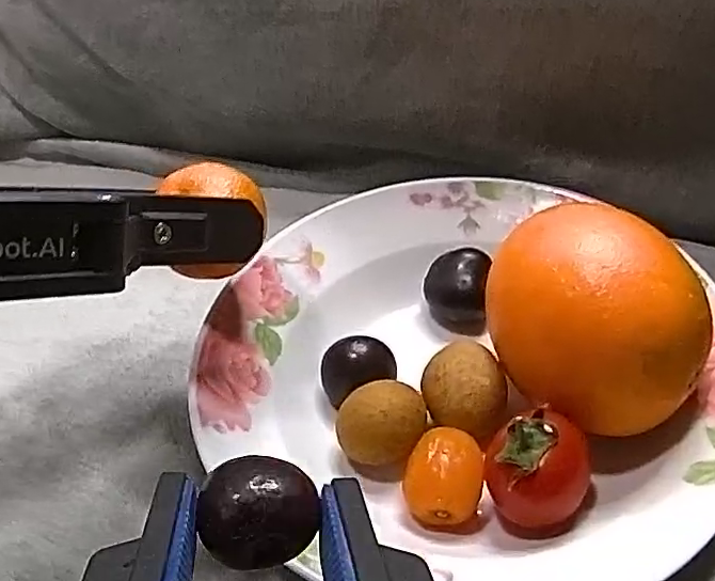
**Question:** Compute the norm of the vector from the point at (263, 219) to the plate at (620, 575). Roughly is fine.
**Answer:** 5 inches

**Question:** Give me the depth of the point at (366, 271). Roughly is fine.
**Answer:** 10 inches

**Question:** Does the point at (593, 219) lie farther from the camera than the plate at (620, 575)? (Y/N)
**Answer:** Y

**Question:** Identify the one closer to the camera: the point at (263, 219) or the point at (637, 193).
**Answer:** the point at (263, 219)

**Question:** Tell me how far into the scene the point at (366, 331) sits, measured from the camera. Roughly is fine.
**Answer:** 9 inches

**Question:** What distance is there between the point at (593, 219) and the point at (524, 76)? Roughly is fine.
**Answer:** 4 inches

